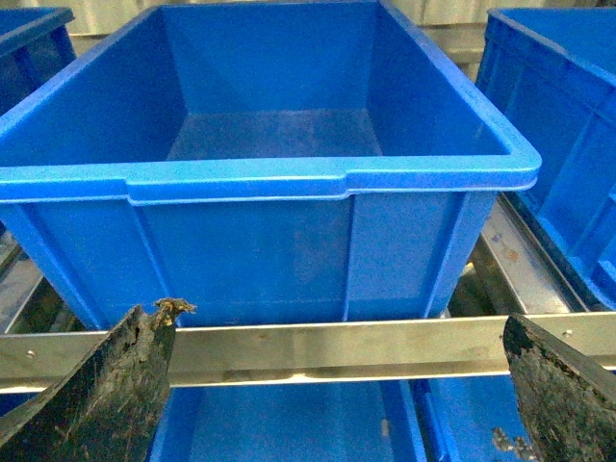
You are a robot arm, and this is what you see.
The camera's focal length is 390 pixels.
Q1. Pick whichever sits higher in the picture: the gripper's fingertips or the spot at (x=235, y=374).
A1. the gripper's fingertips

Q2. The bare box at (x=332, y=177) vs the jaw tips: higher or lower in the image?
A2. higher

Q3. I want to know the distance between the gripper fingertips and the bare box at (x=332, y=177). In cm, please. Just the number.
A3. 11.6

